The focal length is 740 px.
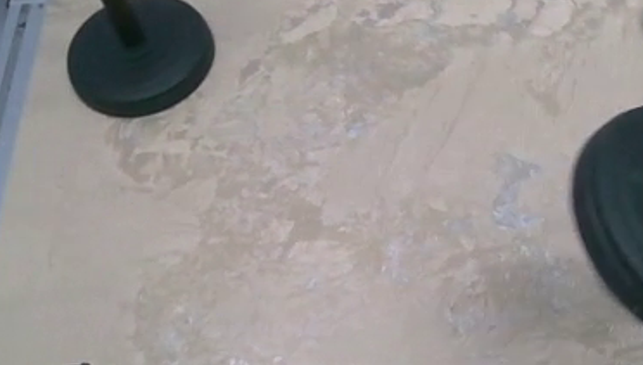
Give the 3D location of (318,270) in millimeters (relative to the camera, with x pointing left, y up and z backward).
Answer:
(1, -56, -463)

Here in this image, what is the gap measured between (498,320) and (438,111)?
160mm

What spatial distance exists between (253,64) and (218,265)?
166 mm

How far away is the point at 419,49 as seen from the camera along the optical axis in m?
0.551

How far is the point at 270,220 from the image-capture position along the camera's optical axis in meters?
0.489

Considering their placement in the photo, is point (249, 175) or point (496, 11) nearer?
point (249, 175)

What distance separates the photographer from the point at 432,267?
45.4 cm

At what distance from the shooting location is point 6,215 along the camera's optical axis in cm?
51.8

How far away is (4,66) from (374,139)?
317 millimetres

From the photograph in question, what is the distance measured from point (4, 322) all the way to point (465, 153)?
317 mm

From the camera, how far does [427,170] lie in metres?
0.493

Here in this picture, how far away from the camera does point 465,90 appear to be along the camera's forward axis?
52.6 centimetres

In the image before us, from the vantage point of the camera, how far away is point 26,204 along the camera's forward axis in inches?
20.51

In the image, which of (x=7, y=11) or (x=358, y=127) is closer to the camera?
(x=358, y=127)

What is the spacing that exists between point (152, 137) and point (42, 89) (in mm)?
105

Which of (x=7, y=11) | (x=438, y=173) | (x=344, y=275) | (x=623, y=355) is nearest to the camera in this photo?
(x=623, y=355)

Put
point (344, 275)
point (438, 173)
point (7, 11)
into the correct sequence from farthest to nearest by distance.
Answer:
1. point (7, 11)
2. point (438, 173)
3. point (344, 275)

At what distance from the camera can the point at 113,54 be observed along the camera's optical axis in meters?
0.564

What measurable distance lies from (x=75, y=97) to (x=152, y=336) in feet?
0.685

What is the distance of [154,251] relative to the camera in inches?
19.16

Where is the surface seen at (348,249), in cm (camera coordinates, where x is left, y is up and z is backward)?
(-1.7, -4.3, -46.9)

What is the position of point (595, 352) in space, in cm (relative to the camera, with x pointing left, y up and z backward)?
(-15.8, -9.7, -41.1)

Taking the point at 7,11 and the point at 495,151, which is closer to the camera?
the point at 495,151
